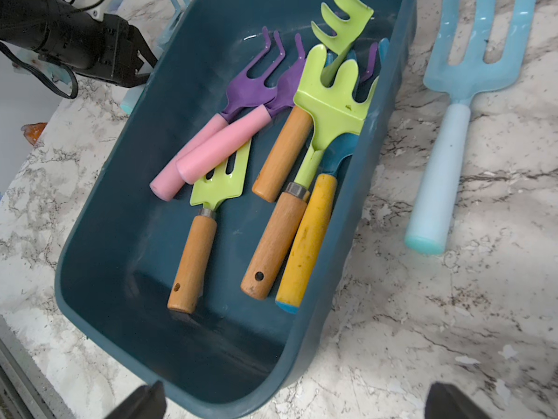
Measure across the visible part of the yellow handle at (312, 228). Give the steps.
Real span: about 9.7 cm
Edges: (285, 310), (330, 175)
Apparent span = sqrt((330 - 285)^2 + (310 - 175)^2) = 142 px
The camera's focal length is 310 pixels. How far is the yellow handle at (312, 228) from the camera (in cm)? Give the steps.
Depth = focal length * real span / apparent span = 310 * 9.7 / 142 = 21.2 cm
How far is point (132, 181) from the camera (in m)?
0.314
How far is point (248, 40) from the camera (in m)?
0.368
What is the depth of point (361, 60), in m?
0.289
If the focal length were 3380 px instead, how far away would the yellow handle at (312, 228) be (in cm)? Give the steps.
Depth = focal length * real span / apparent span = 3380 * 9.7 / 142 = 230.9 cm
